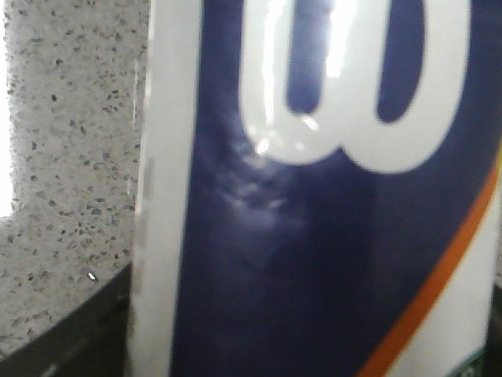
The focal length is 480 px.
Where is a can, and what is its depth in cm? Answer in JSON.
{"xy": [330, 77], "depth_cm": 6.3}
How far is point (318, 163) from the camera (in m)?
0.064
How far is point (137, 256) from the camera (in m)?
0.076
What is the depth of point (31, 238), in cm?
17.8
